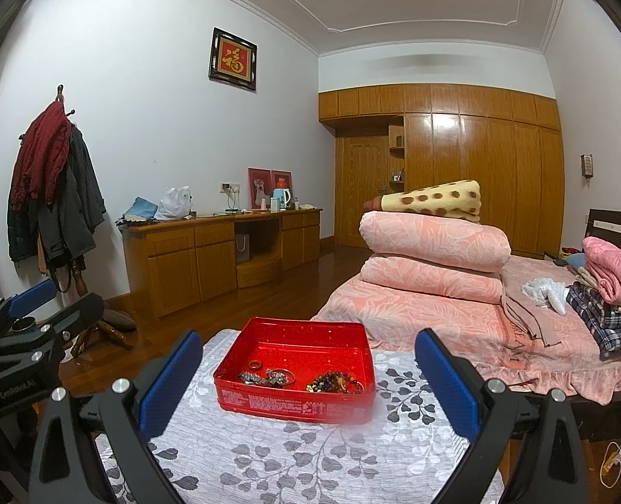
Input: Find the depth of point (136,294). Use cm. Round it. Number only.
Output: 158
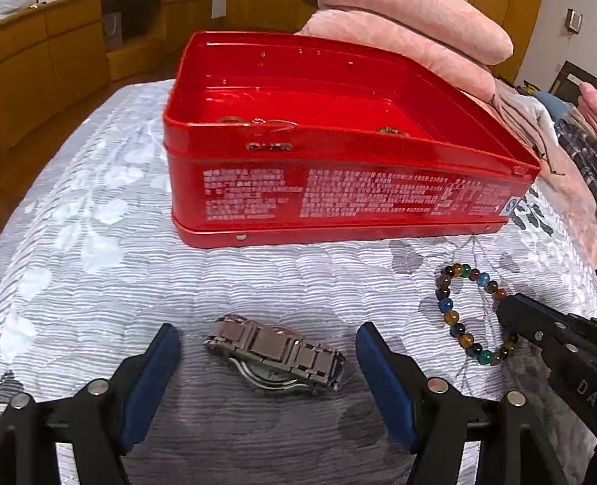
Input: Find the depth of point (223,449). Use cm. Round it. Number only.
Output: 9
